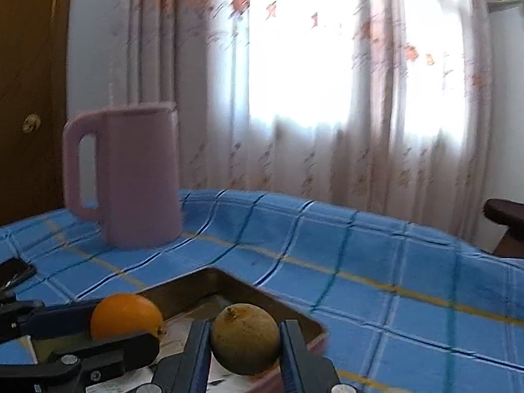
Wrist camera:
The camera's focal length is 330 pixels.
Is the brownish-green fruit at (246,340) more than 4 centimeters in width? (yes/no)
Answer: no
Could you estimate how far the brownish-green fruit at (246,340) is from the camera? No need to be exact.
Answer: Looks like 0.11 meters.
